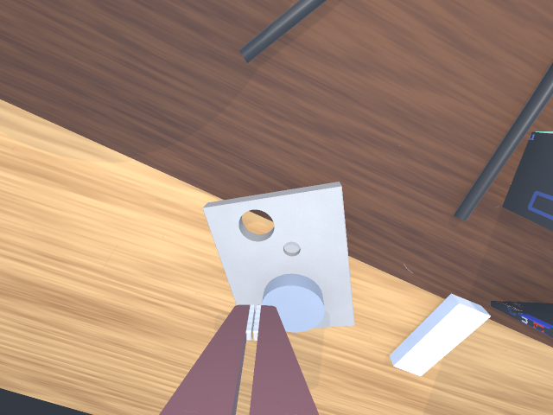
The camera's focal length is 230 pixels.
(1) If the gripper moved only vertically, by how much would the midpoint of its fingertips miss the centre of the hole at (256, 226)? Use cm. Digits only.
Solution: 2.6
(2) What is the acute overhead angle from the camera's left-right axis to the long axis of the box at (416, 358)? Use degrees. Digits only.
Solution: 68
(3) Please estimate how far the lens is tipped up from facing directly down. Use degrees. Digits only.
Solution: 24
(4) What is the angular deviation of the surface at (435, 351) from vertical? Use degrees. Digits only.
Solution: 90
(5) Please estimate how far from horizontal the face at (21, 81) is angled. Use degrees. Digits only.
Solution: 0
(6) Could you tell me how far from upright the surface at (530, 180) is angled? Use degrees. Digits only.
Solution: 0
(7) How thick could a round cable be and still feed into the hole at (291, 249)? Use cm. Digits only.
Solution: 1.0
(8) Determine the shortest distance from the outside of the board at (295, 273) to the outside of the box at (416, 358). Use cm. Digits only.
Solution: 4.5
